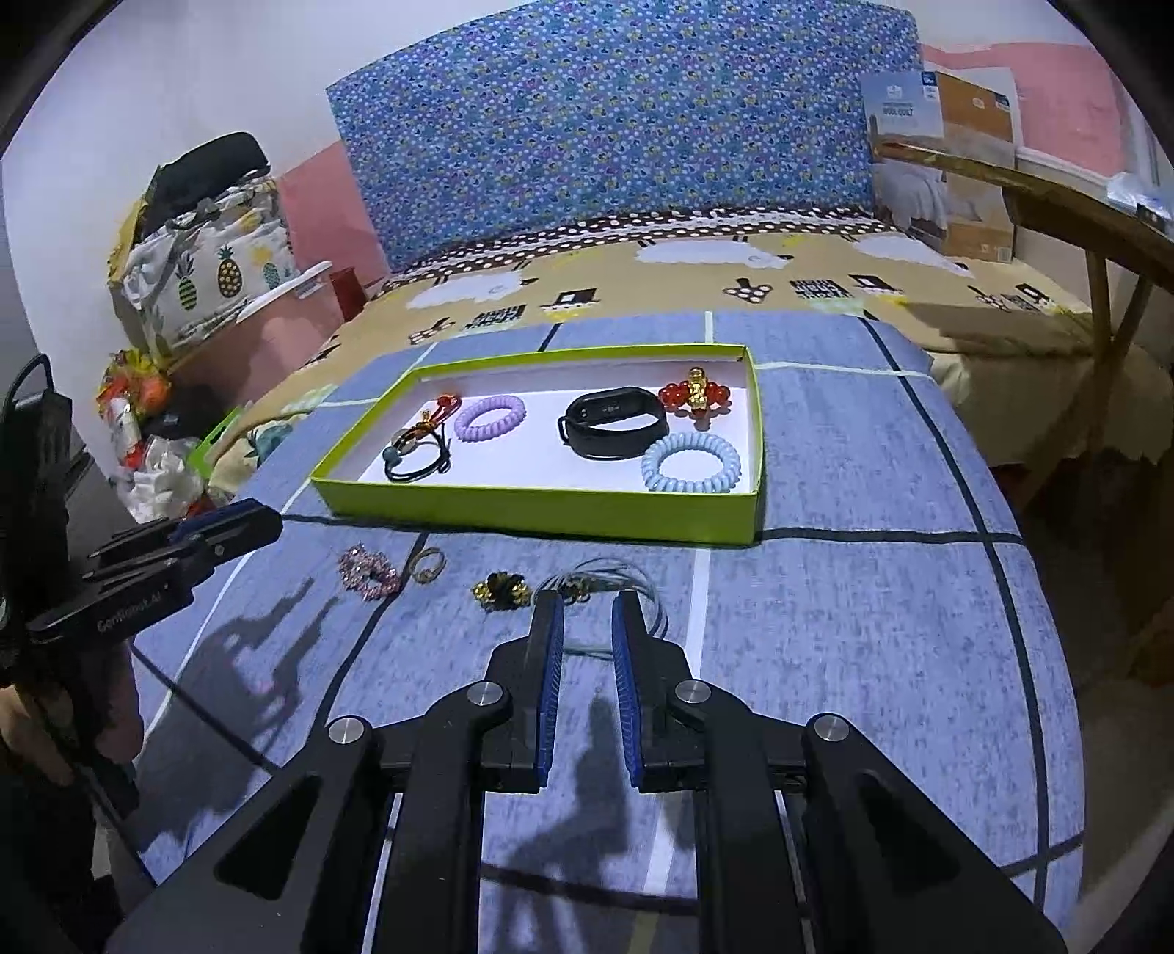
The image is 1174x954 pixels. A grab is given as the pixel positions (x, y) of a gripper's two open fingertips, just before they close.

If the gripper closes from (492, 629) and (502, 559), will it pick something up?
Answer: Yes

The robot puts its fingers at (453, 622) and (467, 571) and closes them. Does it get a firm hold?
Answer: No

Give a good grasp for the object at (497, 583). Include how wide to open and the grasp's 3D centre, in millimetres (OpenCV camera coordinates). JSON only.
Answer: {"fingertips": [[498, 622], [501, 564]], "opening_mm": 34, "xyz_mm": [-40, 47, 206]}

